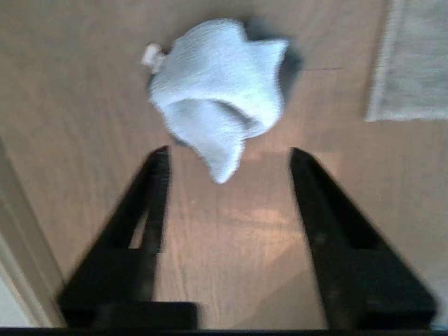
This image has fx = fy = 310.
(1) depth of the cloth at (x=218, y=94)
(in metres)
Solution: It's 0.22 metres away.
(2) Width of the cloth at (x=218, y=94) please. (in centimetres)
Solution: About 11 centimetres.
